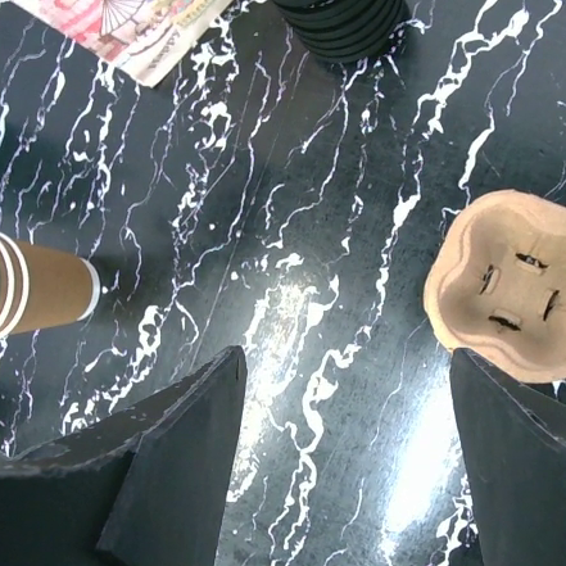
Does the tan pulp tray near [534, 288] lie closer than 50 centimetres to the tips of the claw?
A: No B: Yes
B
